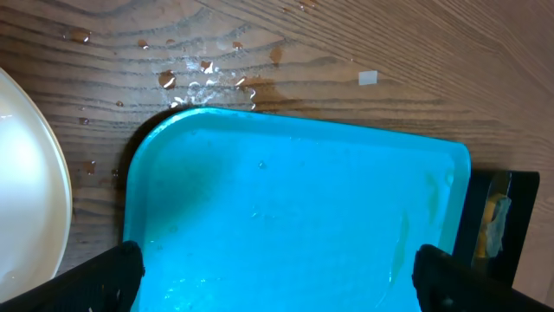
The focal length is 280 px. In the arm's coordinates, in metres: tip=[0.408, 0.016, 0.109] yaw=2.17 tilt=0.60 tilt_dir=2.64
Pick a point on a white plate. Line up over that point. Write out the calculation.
White plate: at (35, 190)
Going straight down, the gripper lands at: (189, 177)
Gap right in the picture ≈ -0.081 m
Gap up in the picture ≈ 0.006 m (measured in the arm's xy plane; from this camera angle, the point appears below the landing spot)
Picture right, in the arm's axes = (cos(yaw), sin(yaw)) = (cos(2.17), sin(2.17)) = (-0.564, 0.826)
Picture up, in the arm's axes = (-sin(yaw), cos(yaw)) = (-0.826, -0.564)
Move = gap right × picture right + gap up × picture up = -0.081 × (-0.564, 0.826) + 0.006 × (-0.826, -0.564) = (0.041, -0.070) m
New position = tip + move = (0.408, 0.016) + (0.041, -0.070) = (0.449, -0.054) m
Distance to move = √(0.041² + (-0.070)²) = 0.081 m
Lined up before moving (within 0.02 m)? 0.081 ≥ 0.02, so no
